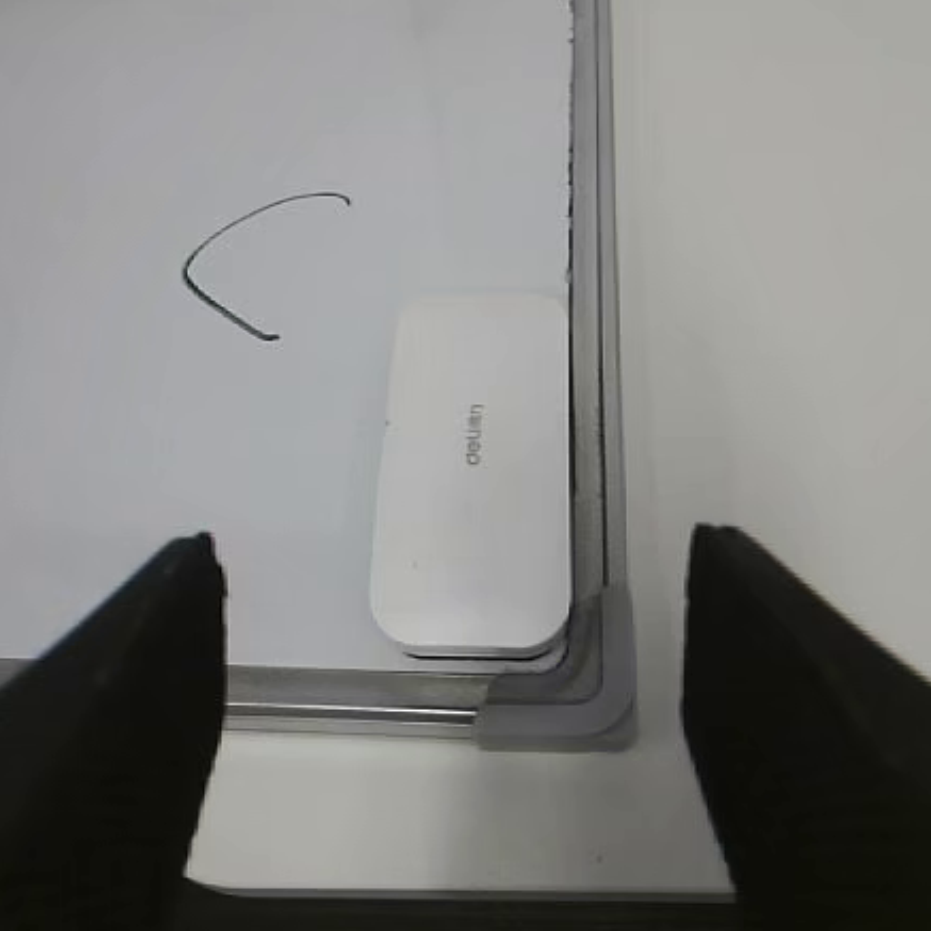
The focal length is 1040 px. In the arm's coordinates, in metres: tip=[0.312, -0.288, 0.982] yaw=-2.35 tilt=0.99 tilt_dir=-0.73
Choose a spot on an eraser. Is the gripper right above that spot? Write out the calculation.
Eraser: at (474, 471)
Going straight down, the gripper lands at: (498, 865)
Gap right in the picture ≈ -0.003 m
Gap up in the picture ≈ 0.122 m
Picture right, in the arm's axes = (cos(yaw), sin(yaw)) = (cos(-2.35), sin(-2.35)) = (-0.703, -0.711)
Picture up, in the arm's axes = (-sin(yaw), cos(yaw)) = (0.711, -0.703)
Move = gap right * picture right + gap up * picture up = -0.003 * (-0.703, -0.711) + 0.122 * (0.711, -0.703) = (0.089, -0.084) m
New position = tip + move = (0.312, -0.288) + (0.089, -0.084) = (0.401, -0.372) m
Length of the move = sqrt(0.089^2 + (-0.084)^2) = 0.122 m
Lined up (within 0.02 m)? 0.122 >= 0.02, so no
